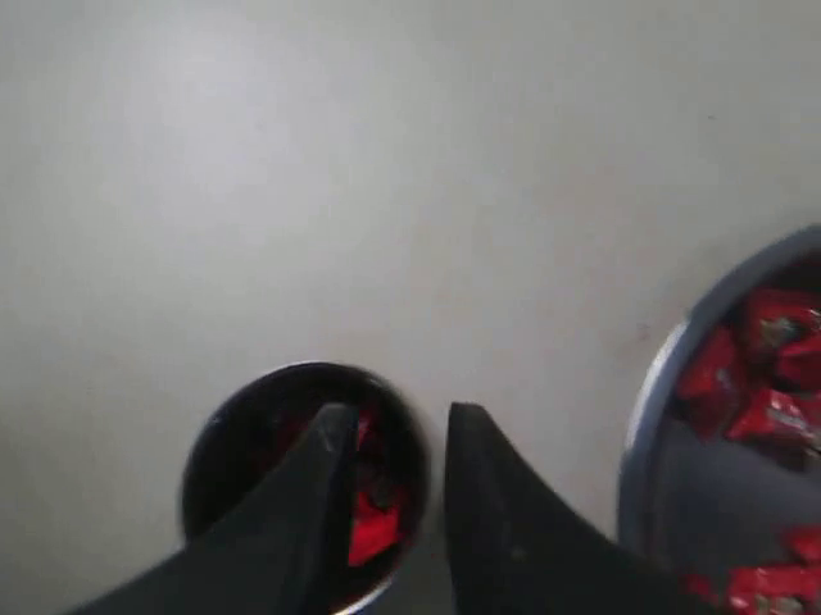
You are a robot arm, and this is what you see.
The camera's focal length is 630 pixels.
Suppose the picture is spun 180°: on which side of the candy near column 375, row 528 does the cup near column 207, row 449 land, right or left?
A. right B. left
A.
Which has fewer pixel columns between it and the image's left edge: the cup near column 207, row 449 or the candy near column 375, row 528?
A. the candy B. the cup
B.
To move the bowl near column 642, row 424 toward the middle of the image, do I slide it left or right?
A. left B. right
A.
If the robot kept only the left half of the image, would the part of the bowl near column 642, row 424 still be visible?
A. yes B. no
B.
